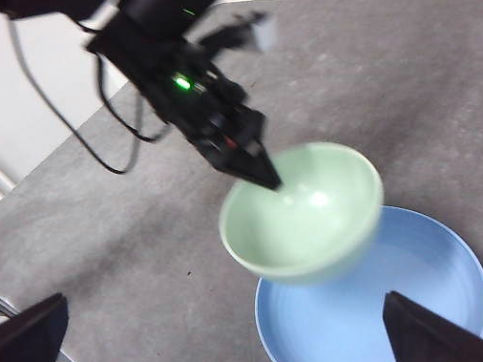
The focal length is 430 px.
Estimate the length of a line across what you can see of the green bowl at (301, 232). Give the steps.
Real size ≈ 13.3 cm
Edges: (238, 261), (375, 169)
Size in the image = √((375 - 238)² + (261 - 169)²) = 165 px
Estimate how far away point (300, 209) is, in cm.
40.6
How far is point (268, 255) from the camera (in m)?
0.390
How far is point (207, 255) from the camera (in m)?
0.516
